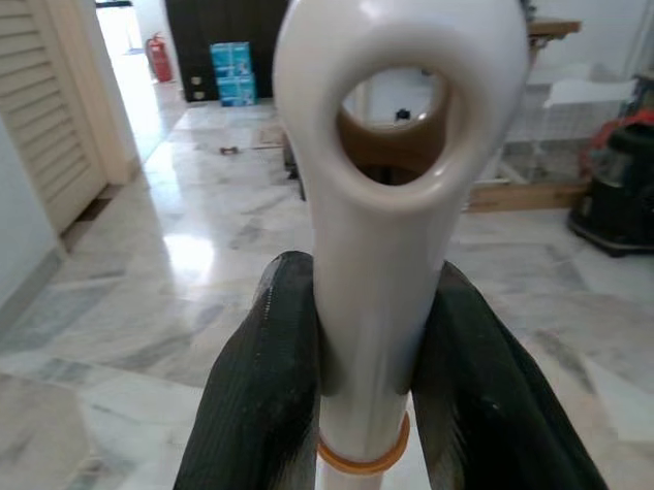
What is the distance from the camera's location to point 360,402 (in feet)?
0.271

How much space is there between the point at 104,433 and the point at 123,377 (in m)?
0.159

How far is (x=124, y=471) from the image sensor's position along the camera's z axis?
0.879 m

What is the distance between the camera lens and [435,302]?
0.082 metres

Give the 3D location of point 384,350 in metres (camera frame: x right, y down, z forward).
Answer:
(0.010, 0.018, 0.073)

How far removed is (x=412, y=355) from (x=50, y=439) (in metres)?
1.141

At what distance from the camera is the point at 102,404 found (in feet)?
3.313

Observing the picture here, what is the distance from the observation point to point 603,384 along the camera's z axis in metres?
1.013

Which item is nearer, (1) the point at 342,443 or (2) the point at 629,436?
(1) the point at 342,443

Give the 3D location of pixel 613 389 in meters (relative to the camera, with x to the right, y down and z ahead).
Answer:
(0.685, 0.346, 1.001)

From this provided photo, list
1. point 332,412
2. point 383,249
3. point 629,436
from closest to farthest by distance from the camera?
point 383,249 → point 332,412 → point 629,436

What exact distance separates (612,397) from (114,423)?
1156 mm

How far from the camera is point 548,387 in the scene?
0.072 meters

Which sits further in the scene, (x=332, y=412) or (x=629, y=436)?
(x=629, y=436)

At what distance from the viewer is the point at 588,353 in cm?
109.7

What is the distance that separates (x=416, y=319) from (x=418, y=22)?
0.154 ft

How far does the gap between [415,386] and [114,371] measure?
3.906 feet

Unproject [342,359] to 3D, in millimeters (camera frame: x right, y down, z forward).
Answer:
(3, 20, 74)

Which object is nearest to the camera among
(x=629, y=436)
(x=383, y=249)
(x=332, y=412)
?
(x=383, y=249)

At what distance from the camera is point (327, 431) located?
93mm

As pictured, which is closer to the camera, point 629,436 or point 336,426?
point 336,426

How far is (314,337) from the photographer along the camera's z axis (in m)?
0.069

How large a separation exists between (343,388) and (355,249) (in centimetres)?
3.1
